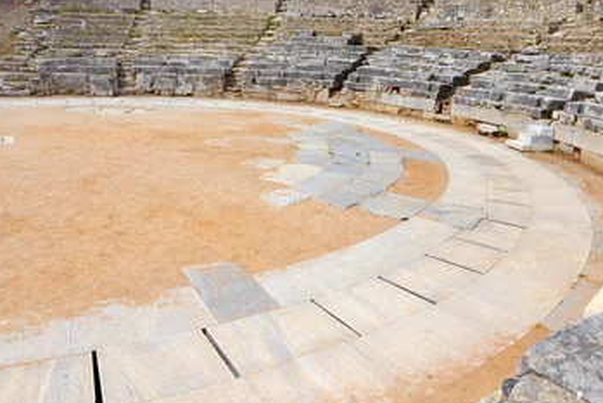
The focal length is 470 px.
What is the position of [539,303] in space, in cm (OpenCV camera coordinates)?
(175, 74, 349)

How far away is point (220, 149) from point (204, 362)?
18.2ft

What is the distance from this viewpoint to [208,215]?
504 cm

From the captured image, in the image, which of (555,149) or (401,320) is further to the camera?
(555,149)

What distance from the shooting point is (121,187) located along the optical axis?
5869mm

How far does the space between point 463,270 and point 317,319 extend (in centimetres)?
145

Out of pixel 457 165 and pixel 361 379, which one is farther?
pixel 457 165

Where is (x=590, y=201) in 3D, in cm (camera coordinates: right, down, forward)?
(364, -1, 592)

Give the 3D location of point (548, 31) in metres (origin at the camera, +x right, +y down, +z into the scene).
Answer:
(7.02, -4.82, 13.11)

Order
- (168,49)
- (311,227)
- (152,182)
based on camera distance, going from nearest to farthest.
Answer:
(311,227), (152,182), (168,49)

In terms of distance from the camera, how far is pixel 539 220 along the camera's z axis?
511 centimetres

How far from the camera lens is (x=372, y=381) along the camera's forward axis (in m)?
2.67

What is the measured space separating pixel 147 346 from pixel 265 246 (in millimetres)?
1633

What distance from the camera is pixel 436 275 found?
12.6ft

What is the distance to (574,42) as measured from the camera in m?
11.7

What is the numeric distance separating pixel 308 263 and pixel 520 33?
1261cm

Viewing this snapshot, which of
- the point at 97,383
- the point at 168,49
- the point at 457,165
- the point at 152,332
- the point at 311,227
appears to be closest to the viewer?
the point at 97,383

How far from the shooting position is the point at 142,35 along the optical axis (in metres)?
17.9

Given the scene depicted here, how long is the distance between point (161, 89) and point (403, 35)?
27.3ft

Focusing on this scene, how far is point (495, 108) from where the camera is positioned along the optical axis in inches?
401

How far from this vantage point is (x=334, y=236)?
4601mm

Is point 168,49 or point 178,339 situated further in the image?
point 168,49

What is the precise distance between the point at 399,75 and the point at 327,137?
5.05 metres
